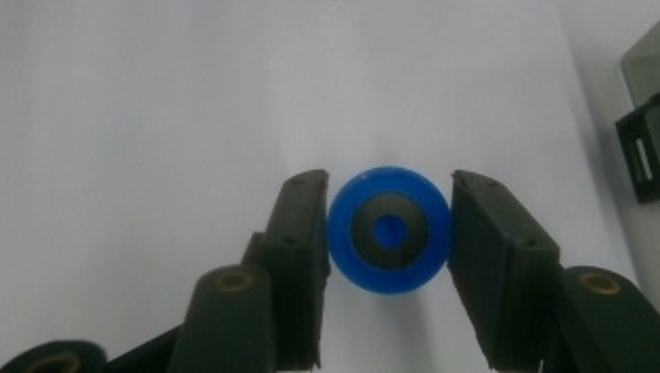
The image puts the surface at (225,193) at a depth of 0.144 m.
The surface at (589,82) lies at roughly 0.148 m from the camera.
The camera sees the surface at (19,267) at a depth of 0.142 m.
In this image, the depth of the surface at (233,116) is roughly 0.150 m.
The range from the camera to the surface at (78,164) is 0.149 m.
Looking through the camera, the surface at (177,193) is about 0.145 m away.
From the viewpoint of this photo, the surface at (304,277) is 0.071 m away.
